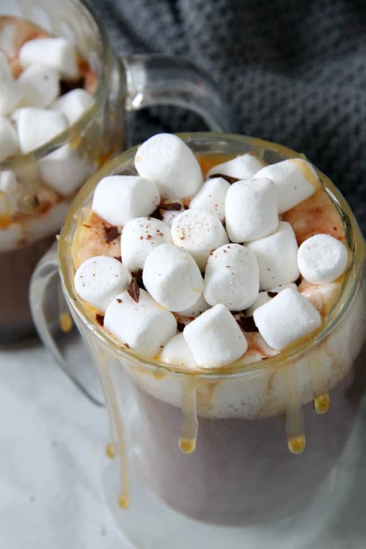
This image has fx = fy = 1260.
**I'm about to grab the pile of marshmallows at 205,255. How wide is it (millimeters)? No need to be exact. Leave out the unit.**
74

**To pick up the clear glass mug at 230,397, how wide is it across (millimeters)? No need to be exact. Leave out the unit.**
96

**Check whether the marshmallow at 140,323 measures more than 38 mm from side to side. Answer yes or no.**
No.

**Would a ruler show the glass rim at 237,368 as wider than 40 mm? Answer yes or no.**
Yes.

